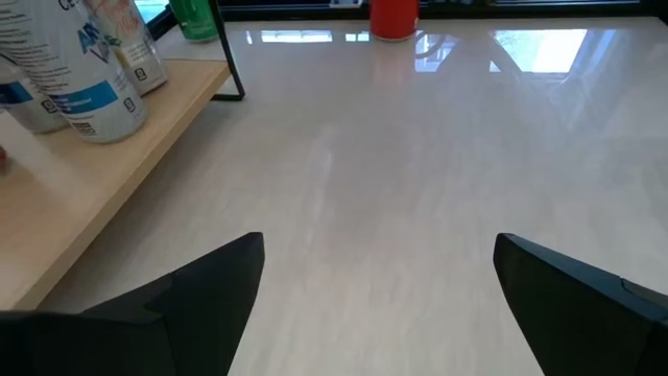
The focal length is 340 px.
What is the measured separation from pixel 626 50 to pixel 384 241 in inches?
15.60

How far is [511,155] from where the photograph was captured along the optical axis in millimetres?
299

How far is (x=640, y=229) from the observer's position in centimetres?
23.9

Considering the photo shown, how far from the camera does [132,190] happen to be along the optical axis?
0.838 ft

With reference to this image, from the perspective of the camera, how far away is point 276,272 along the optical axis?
0.242 metres

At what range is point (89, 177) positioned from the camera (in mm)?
257

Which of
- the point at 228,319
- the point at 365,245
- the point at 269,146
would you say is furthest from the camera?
the point at 269,146

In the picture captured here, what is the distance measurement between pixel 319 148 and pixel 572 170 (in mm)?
220

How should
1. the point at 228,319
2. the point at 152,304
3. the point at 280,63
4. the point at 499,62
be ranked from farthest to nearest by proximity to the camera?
1. the point at 280,63
2. the point at 499,62
3. the point at 228,319
4. the point at 152,304

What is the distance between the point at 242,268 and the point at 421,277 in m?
0.166

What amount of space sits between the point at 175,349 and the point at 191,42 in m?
0.557

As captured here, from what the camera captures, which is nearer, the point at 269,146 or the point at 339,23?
the point at 269,146

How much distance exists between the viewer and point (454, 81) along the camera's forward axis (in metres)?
0.382

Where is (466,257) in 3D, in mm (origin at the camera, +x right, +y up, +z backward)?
(91, -46, -236)

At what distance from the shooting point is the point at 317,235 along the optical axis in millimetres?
260

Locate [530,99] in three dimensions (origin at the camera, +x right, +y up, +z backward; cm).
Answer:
(20.2, 9.5, -34.9)

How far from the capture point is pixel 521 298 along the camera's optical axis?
0.293ft

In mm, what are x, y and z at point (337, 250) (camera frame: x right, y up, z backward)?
(1, -43, -249)

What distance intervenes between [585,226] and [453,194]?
0.094 metres

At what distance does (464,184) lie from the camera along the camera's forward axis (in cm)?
28.0

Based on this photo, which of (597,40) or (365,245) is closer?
(365,245)

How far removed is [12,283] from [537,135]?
41.1 centimetres

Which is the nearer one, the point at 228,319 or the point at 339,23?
the point at 228,319
